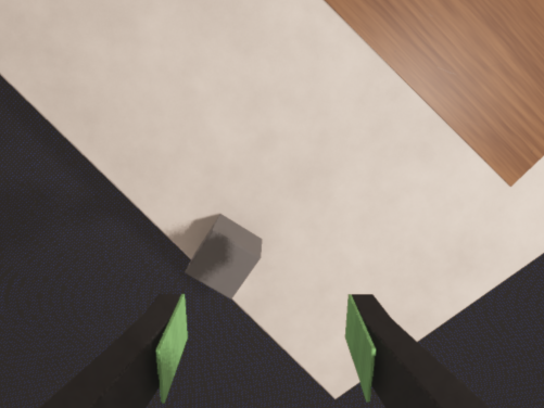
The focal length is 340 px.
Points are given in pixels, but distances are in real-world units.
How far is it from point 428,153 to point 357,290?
0.490 feet

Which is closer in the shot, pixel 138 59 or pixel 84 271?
pixel 138 59

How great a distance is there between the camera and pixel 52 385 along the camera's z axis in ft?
4.176

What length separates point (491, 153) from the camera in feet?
1.011

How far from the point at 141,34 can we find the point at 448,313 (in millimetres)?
394

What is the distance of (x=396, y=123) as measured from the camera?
0.303 m

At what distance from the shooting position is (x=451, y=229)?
1.079 ft

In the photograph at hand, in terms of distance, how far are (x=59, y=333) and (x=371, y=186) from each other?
4.347 ft

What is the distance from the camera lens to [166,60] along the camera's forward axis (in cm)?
28.9

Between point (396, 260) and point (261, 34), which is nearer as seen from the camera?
point (261, 34)

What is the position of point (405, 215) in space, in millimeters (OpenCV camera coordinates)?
(128, 11, 325)

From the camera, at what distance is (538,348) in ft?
4.056

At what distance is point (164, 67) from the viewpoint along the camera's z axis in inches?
11.44

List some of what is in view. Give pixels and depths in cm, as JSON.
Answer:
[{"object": "block", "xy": [225, 256], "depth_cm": 28.5}]

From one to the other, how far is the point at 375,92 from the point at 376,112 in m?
0.017

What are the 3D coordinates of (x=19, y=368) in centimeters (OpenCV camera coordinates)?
(-92.6, 60.2, 125.3)

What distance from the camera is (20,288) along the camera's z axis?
45.99 inches
